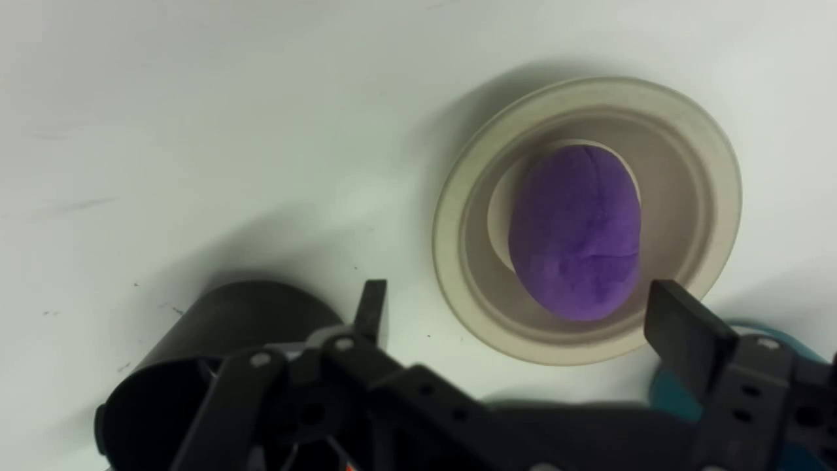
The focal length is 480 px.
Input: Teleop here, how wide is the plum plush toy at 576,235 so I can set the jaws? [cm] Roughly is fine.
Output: 6 cm
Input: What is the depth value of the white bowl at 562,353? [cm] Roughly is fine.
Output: 28 cm
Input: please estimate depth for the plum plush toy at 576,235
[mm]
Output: 217 mm
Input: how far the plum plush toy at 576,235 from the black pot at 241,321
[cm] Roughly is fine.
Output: 16 cm
